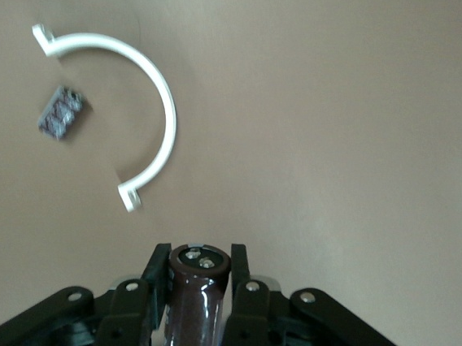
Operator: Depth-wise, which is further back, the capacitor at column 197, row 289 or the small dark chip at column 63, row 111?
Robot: The small dark chip
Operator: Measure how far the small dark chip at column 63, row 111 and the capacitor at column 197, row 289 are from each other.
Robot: 9.7 inches
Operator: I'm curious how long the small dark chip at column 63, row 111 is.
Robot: 2.0 inches
